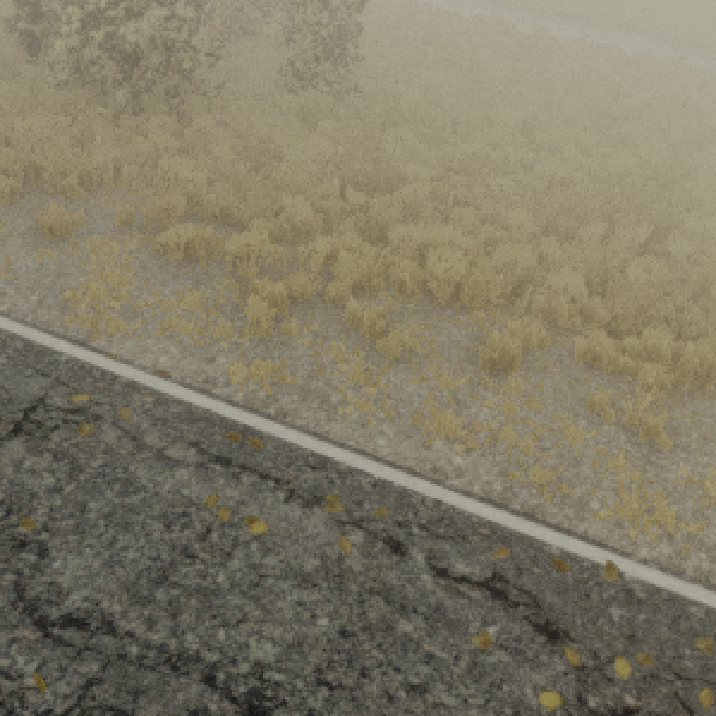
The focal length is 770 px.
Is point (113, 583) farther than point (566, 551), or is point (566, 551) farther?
point (566, 551)

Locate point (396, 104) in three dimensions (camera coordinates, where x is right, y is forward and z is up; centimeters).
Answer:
(83, 1552, 535)

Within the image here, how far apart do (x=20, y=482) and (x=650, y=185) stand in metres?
10.8

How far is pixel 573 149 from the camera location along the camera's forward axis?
43.9 feet

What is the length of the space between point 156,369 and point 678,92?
51.6ft

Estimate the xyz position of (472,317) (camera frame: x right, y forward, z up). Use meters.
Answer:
(1.42, 9.22, 0.53)

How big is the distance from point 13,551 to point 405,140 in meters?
9.91

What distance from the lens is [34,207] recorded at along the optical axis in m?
10.7

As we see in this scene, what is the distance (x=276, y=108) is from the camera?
14.6 m

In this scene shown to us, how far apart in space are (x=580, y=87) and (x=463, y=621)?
51.9 ft

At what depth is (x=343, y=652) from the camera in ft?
17.6

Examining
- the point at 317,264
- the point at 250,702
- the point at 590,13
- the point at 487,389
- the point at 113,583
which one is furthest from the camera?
the point at 590,13

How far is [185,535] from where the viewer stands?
609 centimetres

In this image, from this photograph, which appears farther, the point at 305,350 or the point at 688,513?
the point at 305,350

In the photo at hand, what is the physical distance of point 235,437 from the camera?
7046 millimetres

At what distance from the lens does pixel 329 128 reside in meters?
13.9

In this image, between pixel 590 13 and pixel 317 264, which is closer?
pixel 317 264

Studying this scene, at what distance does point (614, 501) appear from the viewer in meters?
6.99

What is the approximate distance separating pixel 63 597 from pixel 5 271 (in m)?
5.06

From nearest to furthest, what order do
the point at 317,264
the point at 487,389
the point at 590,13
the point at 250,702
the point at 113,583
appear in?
the point at 250,702 → the point at 113,583 → the point at 487,389 → the point at 317,264 → the point at 590,13

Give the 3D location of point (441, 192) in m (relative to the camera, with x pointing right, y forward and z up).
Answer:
(1.39, 12.16, 2.72)

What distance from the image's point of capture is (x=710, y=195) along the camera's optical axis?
12.6 metres

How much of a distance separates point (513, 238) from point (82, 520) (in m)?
6.95
